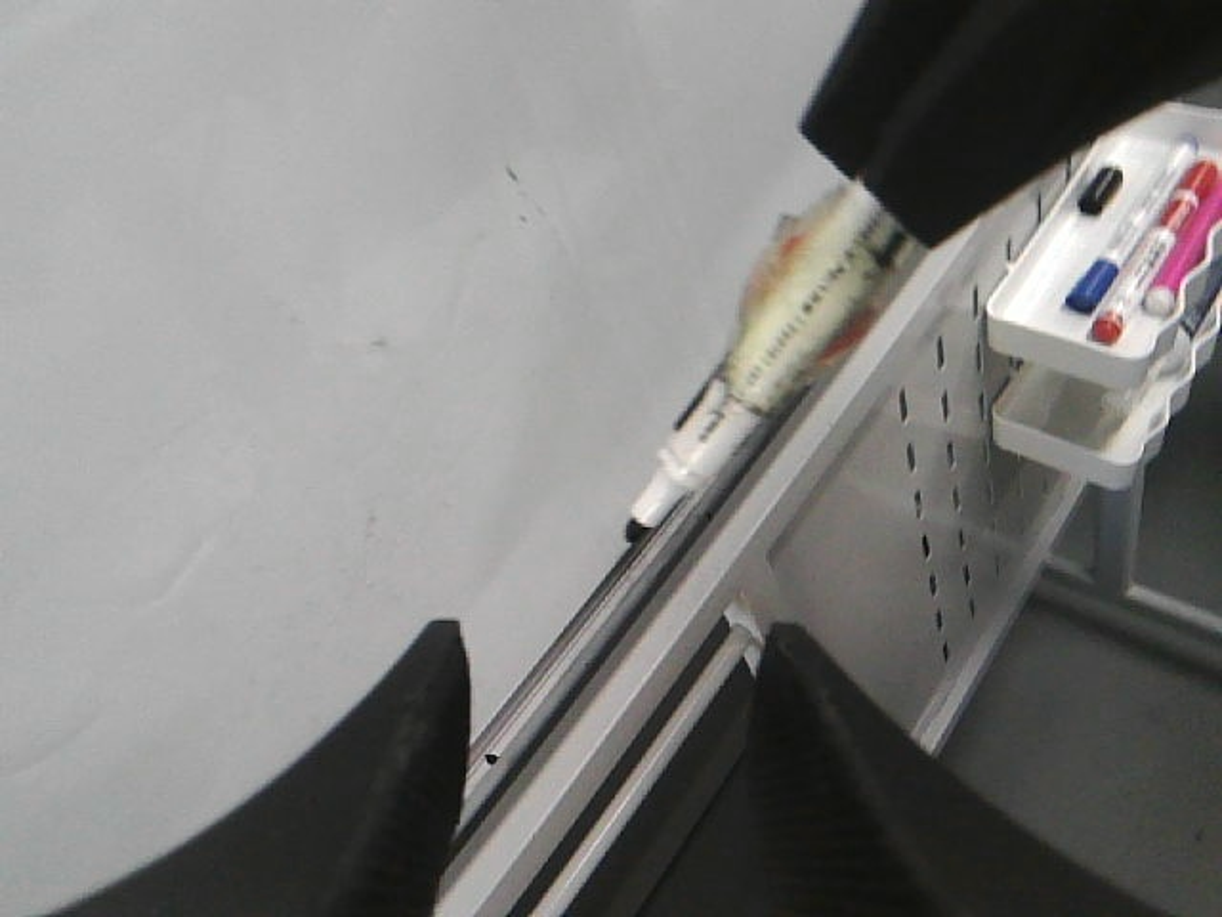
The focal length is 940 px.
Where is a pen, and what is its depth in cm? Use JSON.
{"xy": [821, 272], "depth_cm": 18.1}
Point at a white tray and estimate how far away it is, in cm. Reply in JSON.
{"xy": [1033, 325], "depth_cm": 51.3}
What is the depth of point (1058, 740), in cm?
102.7
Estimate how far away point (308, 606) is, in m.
0.228
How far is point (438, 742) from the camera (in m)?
0.093
